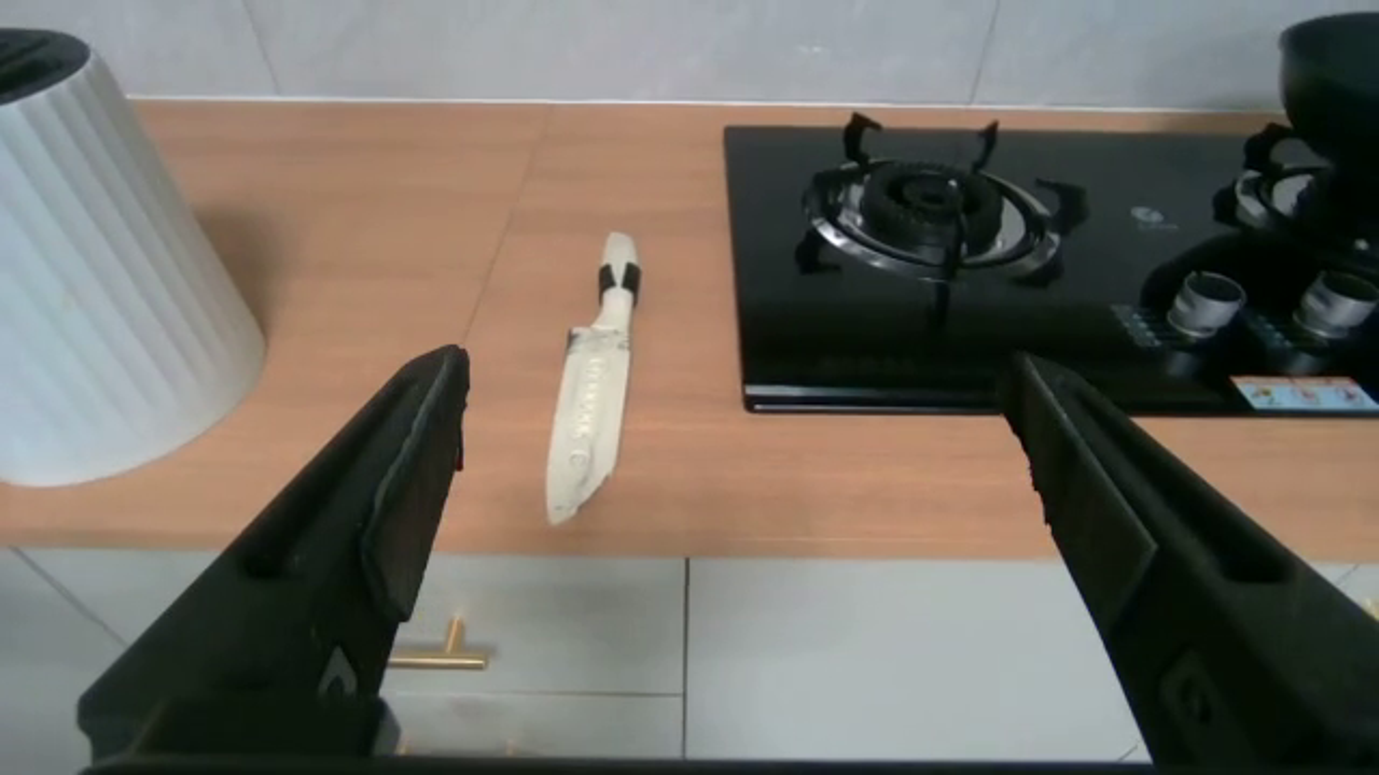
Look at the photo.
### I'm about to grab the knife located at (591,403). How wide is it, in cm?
3.9 cm

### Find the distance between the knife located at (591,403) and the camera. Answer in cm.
41.0 cm

